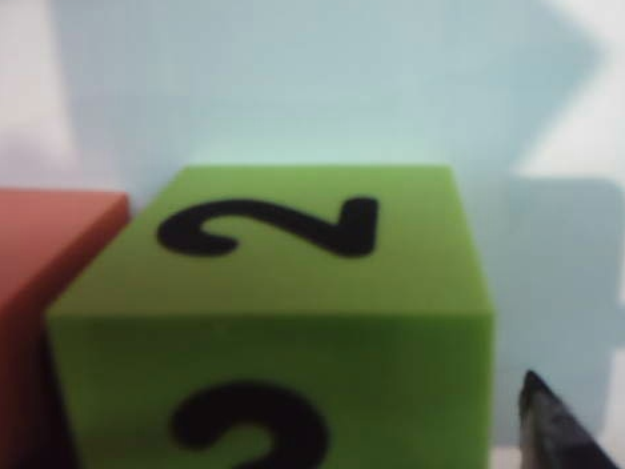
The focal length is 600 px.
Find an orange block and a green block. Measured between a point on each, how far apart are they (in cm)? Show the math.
Orange block: at (27, 241), depth ~ 9.1 cm
Green block: at (284, 316), depth ~ 6.5 cm
Difference in the image plane ~ 4.3 cm
Depth difference = 9.1 - 6.5 = 2.6 cm
Total distance = sqrt(difference in the image plane**2 + depth difference**2) = sqrt(4.3**2 + 2.6**2) = 5.0 cm
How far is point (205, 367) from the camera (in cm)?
6.7
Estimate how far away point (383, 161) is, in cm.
11.3
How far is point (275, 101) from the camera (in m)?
0.11
